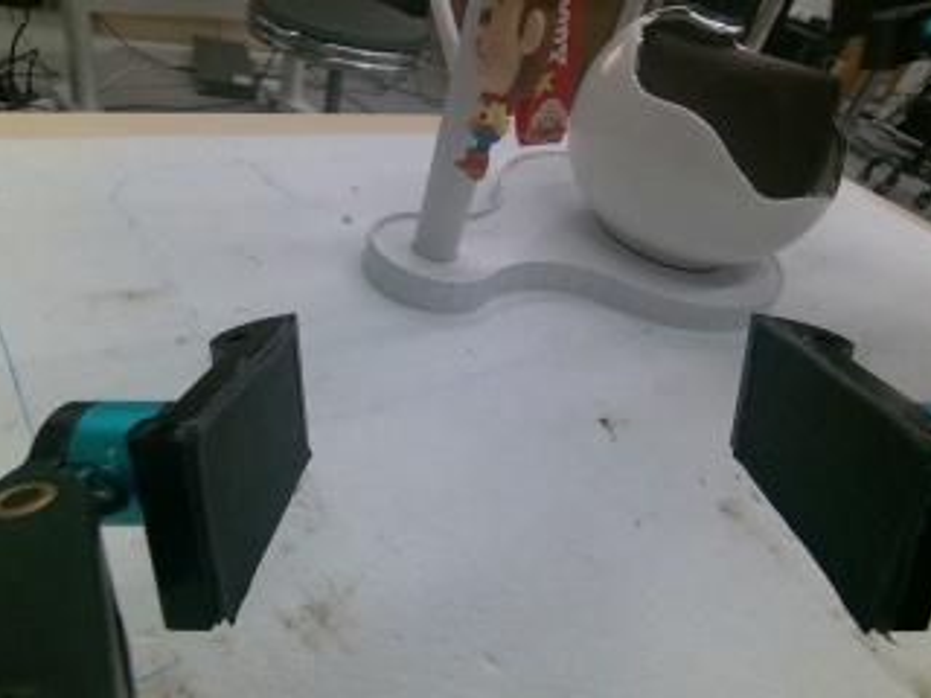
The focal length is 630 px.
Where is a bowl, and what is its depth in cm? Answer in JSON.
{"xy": [679, 196], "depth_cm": 27.9}
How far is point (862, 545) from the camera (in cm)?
7.7
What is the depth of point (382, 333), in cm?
24.4
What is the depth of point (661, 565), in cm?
19.1
